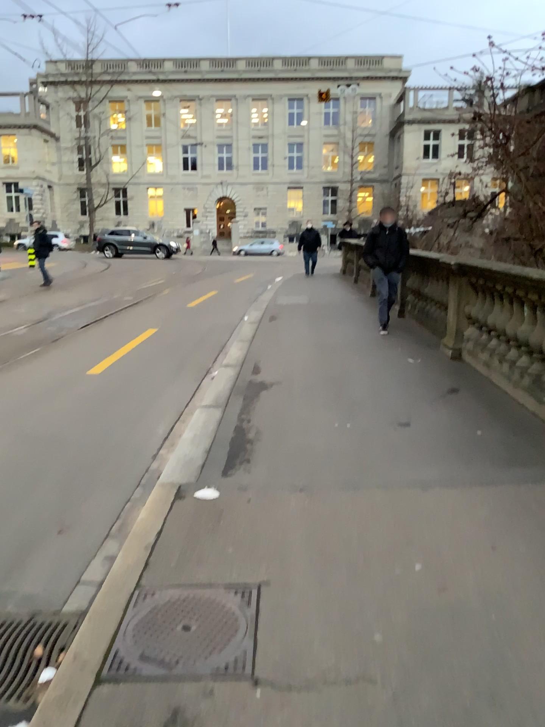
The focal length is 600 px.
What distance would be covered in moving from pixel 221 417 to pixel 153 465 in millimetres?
828

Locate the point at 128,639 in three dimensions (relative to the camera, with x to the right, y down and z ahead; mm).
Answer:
(-531, 1047, 2219)

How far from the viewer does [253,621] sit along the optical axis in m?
2.29

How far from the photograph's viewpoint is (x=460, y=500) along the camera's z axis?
329 centimetres

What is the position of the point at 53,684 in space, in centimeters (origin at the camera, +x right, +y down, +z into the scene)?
(-75, 114, 208)

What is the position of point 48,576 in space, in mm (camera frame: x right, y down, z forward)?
(-1046, 1036, 2816)

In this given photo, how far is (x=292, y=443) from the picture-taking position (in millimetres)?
4207

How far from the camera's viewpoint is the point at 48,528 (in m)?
3.27

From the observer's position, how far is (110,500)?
3.59m

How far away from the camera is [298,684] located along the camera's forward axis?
198 centimetres

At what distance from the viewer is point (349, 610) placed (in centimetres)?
235

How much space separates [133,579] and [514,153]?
3.79m

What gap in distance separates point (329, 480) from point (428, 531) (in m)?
0.78

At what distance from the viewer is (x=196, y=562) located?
2.71 meters

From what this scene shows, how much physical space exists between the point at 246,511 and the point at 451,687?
1.48 meters

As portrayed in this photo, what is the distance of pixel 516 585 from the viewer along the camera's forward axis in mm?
2498

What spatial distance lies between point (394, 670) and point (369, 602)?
38 centimetres
